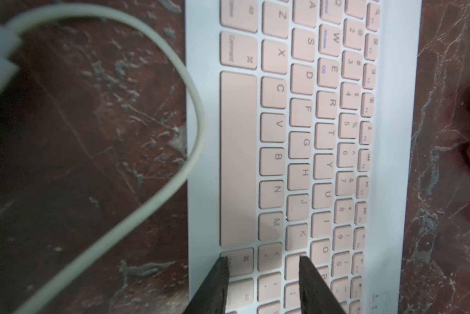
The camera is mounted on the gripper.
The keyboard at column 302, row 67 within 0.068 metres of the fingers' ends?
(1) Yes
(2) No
(2)
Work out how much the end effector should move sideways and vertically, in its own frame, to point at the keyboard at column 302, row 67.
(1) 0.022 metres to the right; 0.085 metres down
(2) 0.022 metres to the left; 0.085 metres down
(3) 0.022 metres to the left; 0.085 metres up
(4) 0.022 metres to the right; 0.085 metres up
(4)
